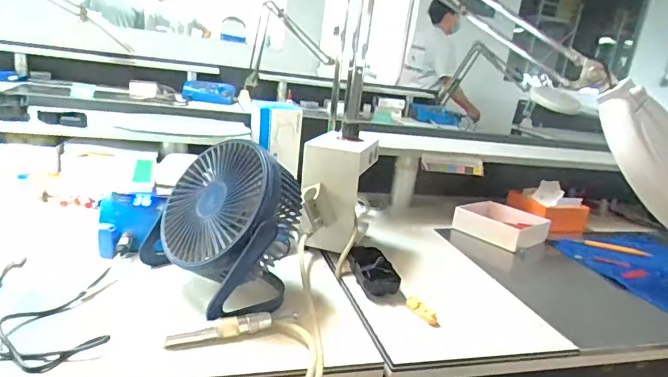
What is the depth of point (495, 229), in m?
0.86
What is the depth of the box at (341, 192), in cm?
69.8
